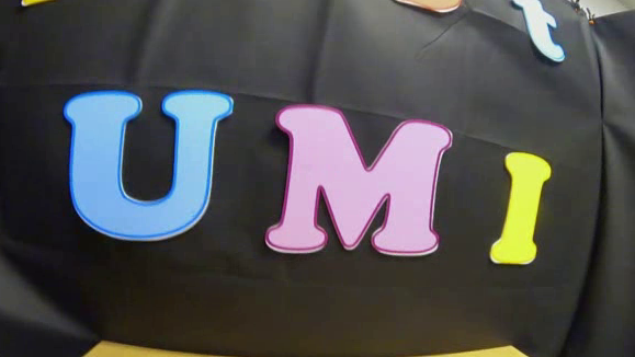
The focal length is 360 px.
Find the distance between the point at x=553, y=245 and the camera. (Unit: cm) 75.8 cm
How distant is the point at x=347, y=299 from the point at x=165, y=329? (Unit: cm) 39.7 cm
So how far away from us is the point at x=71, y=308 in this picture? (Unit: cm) 60.3 cm
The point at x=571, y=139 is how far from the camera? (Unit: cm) 77.6 cm
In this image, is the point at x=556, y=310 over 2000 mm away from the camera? Nope
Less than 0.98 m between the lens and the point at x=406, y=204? Yep
